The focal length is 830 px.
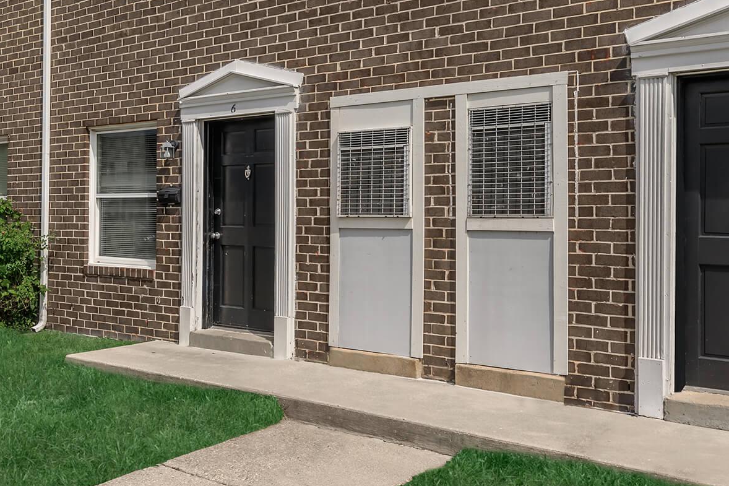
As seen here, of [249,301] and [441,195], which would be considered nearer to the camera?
[441,195]

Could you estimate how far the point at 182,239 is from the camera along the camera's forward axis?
26.0 ft

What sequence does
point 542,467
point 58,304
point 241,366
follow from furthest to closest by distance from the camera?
point 58,304 → point 241,366 → point 542,467

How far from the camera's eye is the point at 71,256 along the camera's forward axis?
350 inches

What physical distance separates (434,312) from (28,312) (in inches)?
208

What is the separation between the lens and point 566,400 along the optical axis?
591 centimetres

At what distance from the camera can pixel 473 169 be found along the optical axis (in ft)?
20.5

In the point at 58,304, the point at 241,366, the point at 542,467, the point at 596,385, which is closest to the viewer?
the point at 542,467

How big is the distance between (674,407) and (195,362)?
11.9 ft

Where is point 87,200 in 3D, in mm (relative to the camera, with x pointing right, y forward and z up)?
(-3012, 8725, 450)

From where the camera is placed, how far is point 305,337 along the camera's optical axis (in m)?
7.18

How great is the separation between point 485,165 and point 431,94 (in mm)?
698

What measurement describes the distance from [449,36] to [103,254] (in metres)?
4.65

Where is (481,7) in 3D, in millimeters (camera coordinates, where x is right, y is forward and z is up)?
(842, 6124, 1728)

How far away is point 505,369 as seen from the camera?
617 centimetres

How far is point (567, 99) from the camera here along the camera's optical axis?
19.0 feet

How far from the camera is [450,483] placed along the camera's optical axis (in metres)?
4.49

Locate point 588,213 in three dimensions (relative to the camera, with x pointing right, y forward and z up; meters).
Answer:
(1.47, 5.78, 0.21)

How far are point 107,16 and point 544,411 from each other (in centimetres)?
589

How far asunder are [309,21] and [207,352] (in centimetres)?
311

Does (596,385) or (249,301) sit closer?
(596,385)

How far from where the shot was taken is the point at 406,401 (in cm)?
574
